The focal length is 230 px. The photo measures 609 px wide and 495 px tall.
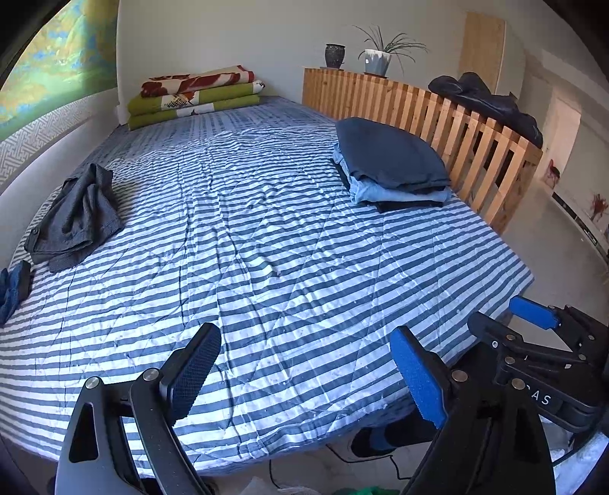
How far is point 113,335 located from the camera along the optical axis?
0.23 metres

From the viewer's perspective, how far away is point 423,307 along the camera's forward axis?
30.2cm

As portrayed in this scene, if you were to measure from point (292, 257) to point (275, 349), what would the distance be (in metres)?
0.15

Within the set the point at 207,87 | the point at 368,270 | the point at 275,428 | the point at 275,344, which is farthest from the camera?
the point at 207,87

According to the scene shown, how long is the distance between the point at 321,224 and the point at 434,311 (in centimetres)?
24.0

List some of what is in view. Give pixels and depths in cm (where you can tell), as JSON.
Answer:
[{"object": "dark jacket", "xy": [491, 99]}, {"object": "bed", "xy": [267, 213], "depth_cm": 42.5}, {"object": "slatted wooden rail", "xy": [449, 126], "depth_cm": 54.5}, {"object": "small blue garment", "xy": [11, 289]}, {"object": "crumpled grey pants", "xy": [76, 217]}]

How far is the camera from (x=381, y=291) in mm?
321

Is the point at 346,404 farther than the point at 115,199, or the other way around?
the point at 115,199

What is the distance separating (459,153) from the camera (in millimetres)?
539

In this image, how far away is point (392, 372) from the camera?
23.6cm

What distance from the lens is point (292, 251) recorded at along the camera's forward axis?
1.189 feet

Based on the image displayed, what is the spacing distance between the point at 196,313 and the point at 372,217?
13.89 inches

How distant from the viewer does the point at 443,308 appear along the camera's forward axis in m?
0.30

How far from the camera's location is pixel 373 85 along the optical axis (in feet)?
2.51

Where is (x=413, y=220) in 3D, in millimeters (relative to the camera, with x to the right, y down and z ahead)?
(223, -78, 449)

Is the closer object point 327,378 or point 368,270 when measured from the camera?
point 327,378

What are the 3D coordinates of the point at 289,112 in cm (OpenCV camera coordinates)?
(-9.6, -82.0, 113.5)

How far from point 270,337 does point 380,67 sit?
1256 mm
